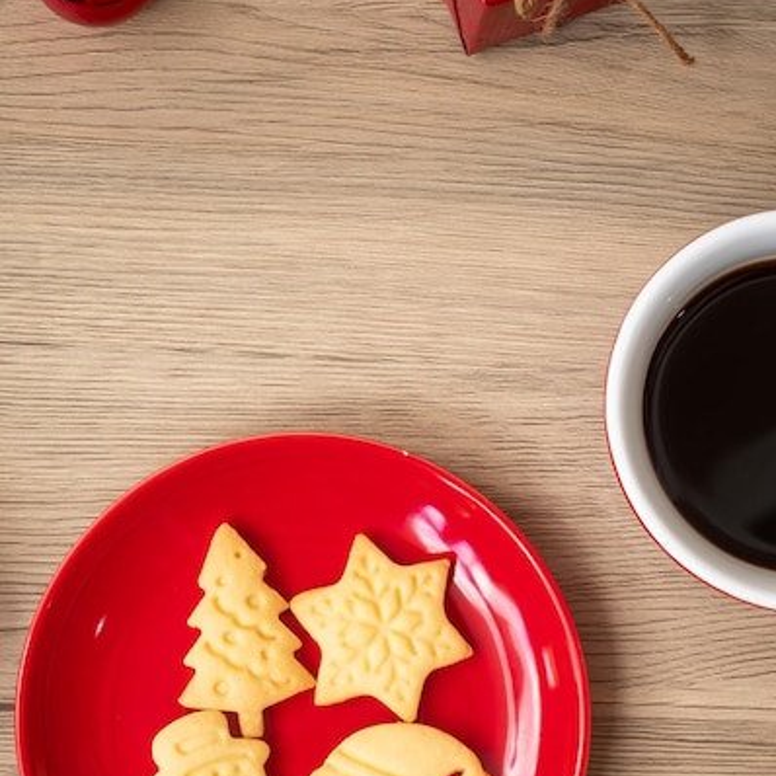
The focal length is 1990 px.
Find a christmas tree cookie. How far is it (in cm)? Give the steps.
Location: (240, 638)
Edges: (227, 523), (252, 737)
Size in pixels = √((252 − 227)² + (737 − 523)²) = 215 px
Real size ≈ 6.2 cm
Depth = focal length × real size ÷ size in pixels = 1990 × 6.2 ÷ 215 = 57.4 cm
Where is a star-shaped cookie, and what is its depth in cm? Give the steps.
Location: (381, 628)
Edges: (375, 695), (387, 556)
Size in pixels = √((387 − 375)² + (695 − 556)²) = 140 px
Real size ≈ 4.0 cm
Depth = focal length × real size ÷ size in pixels = 1990 × 4.0 ÷ 140 = 56.9 cm
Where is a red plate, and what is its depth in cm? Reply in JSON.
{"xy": [145, 677], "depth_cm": 57.7}
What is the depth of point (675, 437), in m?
0.55
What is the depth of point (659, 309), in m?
0.53
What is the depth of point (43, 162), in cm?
57.8
